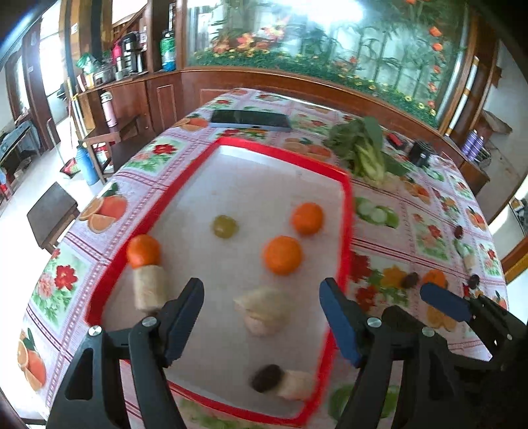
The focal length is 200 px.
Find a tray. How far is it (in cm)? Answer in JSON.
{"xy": [345, 238], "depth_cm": 20.4}
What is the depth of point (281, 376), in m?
0.125
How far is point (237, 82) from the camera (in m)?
0.980
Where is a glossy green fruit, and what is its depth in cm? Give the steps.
Location: (224, 226)
Edge pixels: (215, 217), (233, 235)
Span in pixels = sqrt((233 - 215)^2 + (235 - 217)^2) = 25 px
Real span: about 2.6 cm
Distance from the camera = focal length * real span / span in pixels = 200 * 2.6 / 25 = 20.8 cm
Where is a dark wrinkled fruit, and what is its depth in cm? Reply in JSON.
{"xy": [266, 378], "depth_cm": 12.0}
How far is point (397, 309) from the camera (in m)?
0.102
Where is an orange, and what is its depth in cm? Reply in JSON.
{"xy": [144, 251], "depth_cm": 15.7}
